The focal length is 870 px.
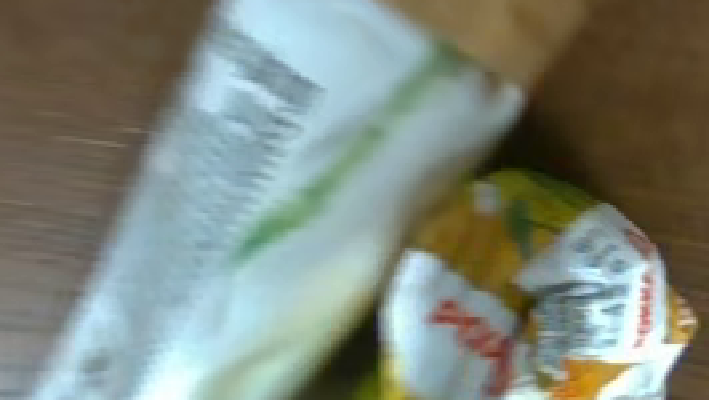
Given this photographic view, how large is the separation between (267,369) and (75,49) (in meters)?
0.091

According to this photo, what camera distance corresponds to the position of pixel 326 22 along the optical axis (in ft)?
0.373

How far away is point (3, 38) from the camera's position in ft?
0.636

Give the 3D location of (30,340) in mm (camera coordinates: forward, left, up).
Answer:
(197, 70, -31)

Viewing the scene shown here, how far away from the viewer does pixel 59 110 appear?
0.190 m

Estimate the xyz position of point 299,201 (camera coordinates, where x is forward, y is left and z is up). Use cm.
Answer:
(12.0, 0.7, 0.0)

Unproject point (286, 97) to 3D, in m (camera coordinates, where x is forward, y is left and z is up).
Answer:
(0.116, 0.009, 0.014)

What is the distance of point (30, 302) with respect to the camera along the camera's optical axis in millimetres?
196

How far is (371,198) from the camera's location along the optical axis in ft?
0.401

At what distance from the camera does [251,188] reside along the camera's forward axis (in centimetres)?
12.0

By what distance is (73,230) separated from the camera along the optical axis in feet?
0.627

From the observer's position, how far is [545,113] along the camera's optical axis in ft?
0.508

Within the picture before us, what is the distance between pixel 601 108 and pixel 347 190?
0.057m

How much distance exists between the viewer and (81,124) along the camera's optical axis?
0.189 metres
